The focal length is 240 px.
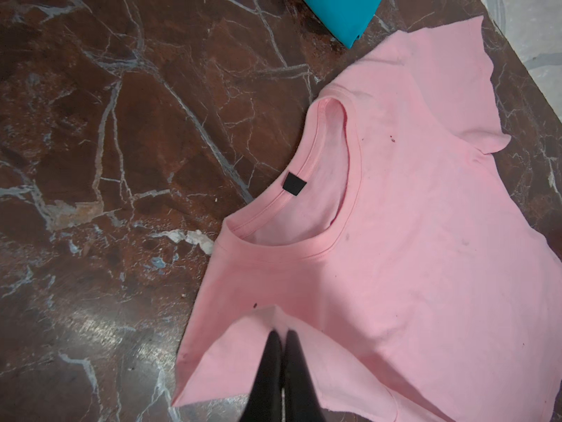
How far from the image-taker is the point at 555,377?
402mm

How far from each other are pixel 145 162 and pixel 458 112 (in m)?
0.382

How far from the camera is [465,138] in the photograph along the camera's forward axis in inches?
12.71

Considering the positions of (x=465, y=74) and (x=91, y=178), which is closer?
(x=91, y=178)

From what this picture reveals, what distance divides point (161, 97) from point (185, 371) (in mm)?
209

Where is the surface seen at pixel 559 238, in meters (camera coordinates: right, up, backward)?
(0.494, -0.045, -0.411)

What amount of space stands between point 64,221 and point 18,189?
3.2cm

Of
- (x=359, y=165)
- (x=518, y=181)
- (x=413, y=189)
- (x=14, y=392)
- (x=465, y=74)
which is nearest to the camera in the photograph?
(x=14, y=392)

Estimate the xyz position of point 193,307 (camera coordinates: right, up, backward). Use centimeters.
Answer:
(-7.3, -7.6, -20.0)

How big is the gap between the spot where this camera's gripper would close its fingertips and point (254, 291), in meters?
0.126

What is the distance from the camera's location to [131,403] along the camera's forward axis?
18.4 cm

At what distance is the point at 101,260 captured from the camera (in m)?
0.178

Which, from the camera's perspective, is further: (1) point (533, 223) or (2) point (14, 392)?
(1) point (533, 223)

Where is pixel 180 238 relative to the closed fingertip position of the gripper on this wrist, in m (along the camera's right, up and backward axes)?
(-0.084, 0.029, -0.103)

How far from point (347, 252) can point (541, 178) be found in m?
0.405

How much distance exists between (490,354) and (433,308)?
0.142m

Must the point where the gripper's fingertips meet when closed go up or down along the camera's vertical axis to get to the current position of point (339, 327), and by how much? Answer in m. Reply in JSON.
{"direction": "down", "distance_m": 0.064}

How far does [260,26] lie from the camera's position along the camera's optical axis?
0.222 metres

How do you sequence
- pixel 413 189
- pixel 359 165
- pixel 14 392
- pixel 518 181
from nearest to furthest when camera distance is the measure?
pixel 14 392
pixel 359 165
pixel 413 189
pixel 518 181

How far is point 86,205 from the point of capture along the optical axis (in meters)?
0.175

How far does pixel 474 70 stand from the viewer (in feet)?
1.080

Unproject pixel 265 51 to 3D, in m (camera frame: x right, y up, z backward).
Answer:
(-0.014, 0.142, -0.224)

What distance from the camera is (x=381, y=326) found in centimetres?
26.8

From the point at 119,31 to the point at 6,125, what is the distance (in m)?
0.100

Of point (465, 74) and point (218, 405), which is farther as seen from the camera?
point (465, 74)

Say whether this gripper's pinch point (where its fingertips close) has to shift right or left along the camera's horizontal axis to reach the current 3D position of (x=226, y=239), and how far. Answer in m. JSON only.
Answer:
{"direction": "left", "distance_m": 0.047}

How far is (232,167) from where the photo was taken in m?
0.212
